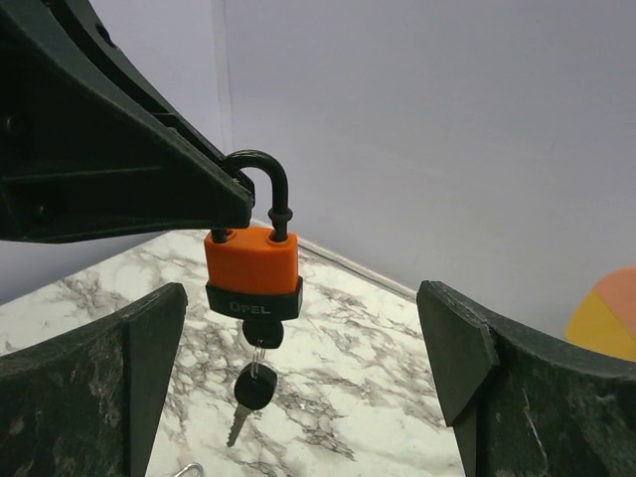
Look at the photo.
Input: For the padlock at (254, 283), is its width over 0.08 m?
(1) No (2) Yes
Output: (1)
Input: The black-headed key at (254, 388) or the padlock at (254, 283): which one is farther away from the camera?
(1) the padlock (2) the black-headed key
Output: (2)
